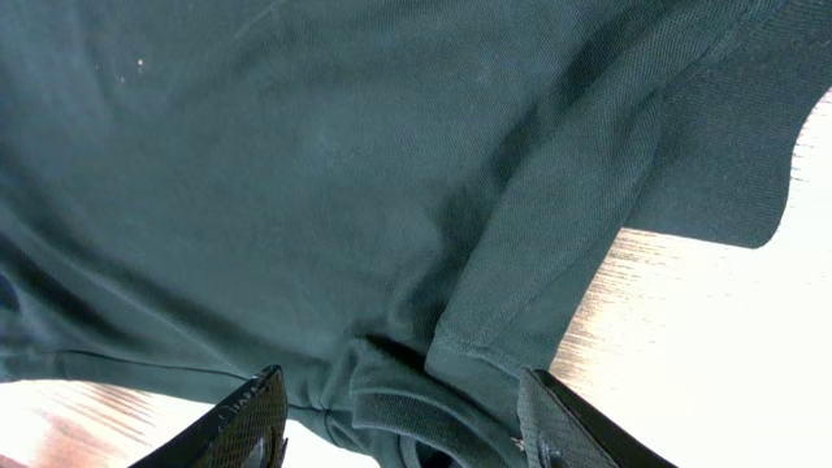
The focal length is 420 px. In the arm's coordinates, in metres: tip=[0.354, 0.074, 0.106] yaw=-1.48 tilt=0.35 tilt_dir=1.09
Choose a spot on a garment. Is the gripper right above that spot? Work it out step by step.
Garment: at (328, 183)
Where the gripper would land: (480, 260)
Gap right in the image ~ -0.084 m
Gap up in the image ~ 0.029 m
Image right, in the arm's axes = (cos(yaw), sin(yaw)) = (cos(-1.48), sin(-1.48)) = (0.091, -0.996)
Image up, in the arm's axes = (-sin(yaw), cos(yaw)) = (0.996, 0.091)
Move = gap right * image right + gap up * image up = -0.084 * (0.091, -0.996) + 0.029 * (0.996, 0.091) = (0.021, 0.086) m
New position = tip + move = (0.354, 0.074) + (0.021, 0.086) = (0.375, 0.160) m
Length of the move = sqrt(0.021**2 + 0.086**2) = 0.089 m
Lined up (within 0.02 m)? 0.089 >= 0.02, so no
